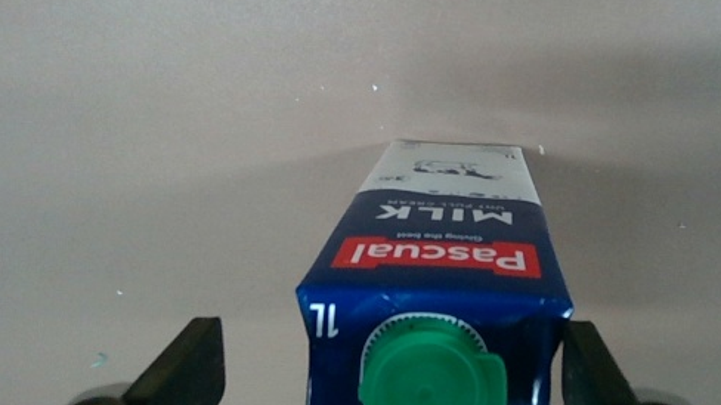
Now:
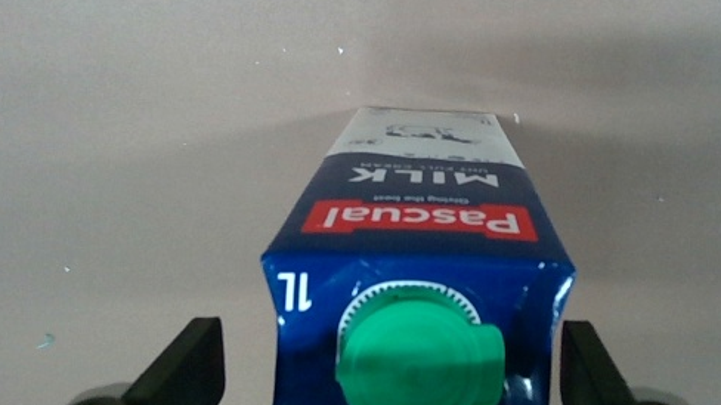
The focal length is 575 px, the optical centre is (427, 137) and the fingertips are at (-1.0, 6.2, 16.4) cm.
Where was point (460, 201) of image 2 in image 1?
[474, 239]
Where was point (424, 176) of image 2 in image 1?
[445, 213]
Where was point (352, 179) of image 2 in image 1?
[379, 216]
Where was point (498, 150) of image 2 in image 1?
[517, 185]
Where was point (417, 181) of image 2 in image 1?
[437, 218]
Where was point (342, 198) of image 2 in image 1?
[368, 235]
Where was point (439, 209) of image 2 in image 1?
[455, 246]
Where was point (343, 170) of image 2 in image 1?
[372, 207]
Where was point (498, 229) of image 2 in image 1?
[506, 266]
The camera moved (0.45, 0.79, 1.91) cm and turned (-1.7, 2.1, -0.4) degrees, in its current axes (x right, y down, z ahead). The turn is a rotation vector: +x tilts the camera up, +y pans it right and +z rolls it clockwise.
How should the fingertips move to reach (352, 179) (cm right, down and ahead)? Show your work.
Match in image 1: (379, 216)
Lens distortion: small
With the camera's turn undone = (379, 216) rotated by (1.7, -2.1, 0.4) degrees = (357, 199)
Disparity in y = 199 - 179 = 20 px
Pixels from centre = 199 - 137 = 62 px
Depth = (focal length · move down - pixels from centre · move ahead) / disparity = (575 · 0.79 - 62 · 1.91) / 20 = (454.25 - 118.42) / 20 = 335.83 / 20 = 16.8 cm
Right of the camera = (x - centre x) · depth / focal length = (352 - 427) · 16.8 / 575 = -2.2 cm
Down from the camera = (y - centre y) · depth / focal length = (179 - 137) · 16.8 / 575 = 1.2 cm
From the fingertips = (right, down, depth) - fingertips = (-2.2, 1.2, 16.8) - (-1.0, 6.2, 16.4) = (-1.2, -5.0, 0.4) cm
Would closing now pinch that exact spot? no
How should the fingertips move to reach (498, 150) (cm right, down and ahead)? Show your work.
Match in image 1: (517, 185)
Lens distortion: small
With the camera's turn undone = (517, 185) rotated by (1.7, -2.1, 0.4) degrees = (495, 168)
Disparity in y = 168 - 150 = 18 px
Pixels from centre = 168 - 137 = 31 px
Depth = (focal length · move down - pixels from centre · move ahead) / disparity = (575 · 0.79 - 31 · 1.91) / 18 = (454.25 - 59.21) / 18 = 395.04 / 18 = 21.9 cm
Right of the camera = (x - centre x) · depth / focal length = (498 - 427) · 21.9 / 575 = 2.7 cm
Down from the camera = (y - centre y) · depth / focal length = (150 - 137) · 21.9 / 575 = 0.5 cm
From the fingertips = (right, down, depth) - fingertips = (2.7, 0.5, 21.9) - (-1.0, 6.2, 16.4) = (3.7, -5.7, 5.5) cm
Would closing now pinch that exact spot? no
